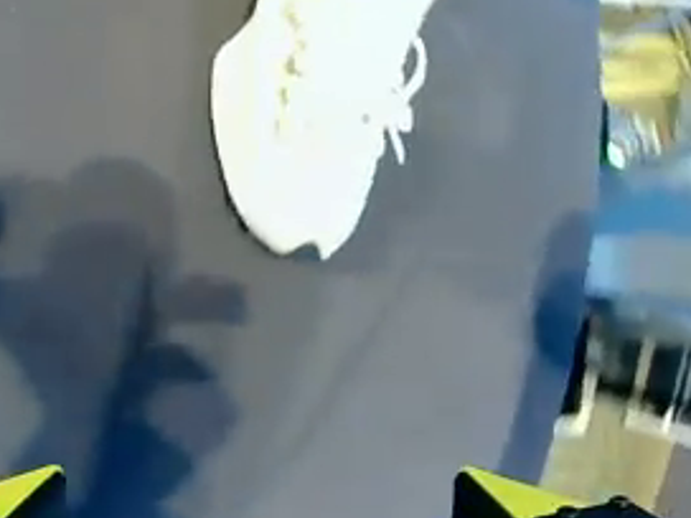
3D dist pixel (583, 255) to the sneaker at (318, 62) (inches)	13.6
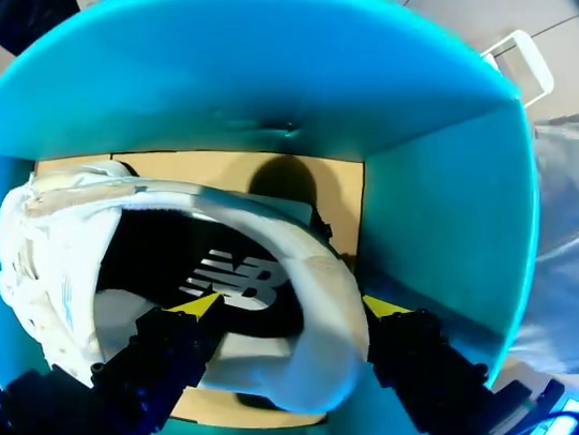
3D dist the dark insole at (238, 278) to pixel (367, 171) (inches)	4.7
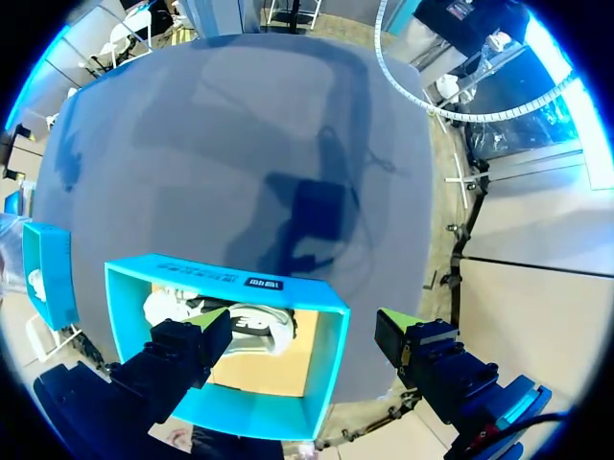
3D dist the shoebox at (192, 277) to pixel (324, 275) (inches)	9.1
